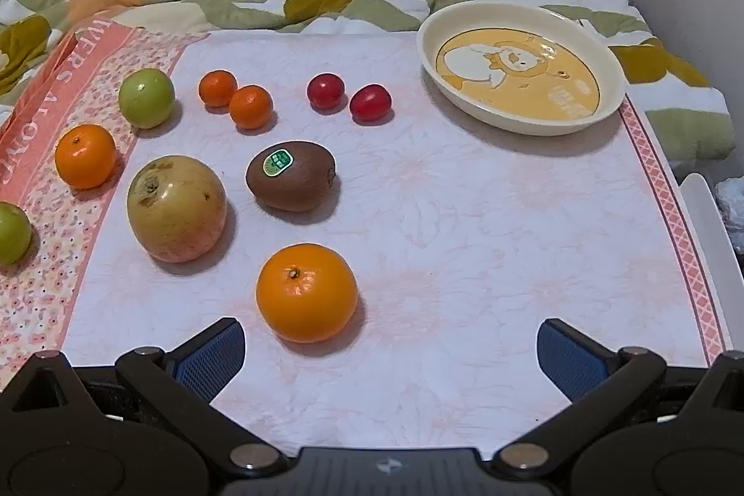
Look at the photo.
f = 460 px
### Which way must the kiwi move to reach the bigger green apple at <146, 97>, left or right?
left

### Based on the photo, is the kiwi too wide to grip with fingers that open to 15 centimetres? (yes/no)
no

### To get to the cream oval dish at <523, 69> in this view, which way must the bigger green apple slide, left or right?
right

### The cream oval dish at <523, 69> doesn't move. Which direction in the frame, up or down, does the kiwi have to travel to reach it?
up

### On screen, must the kiwi move down or up to reach the bigger green apple?
up

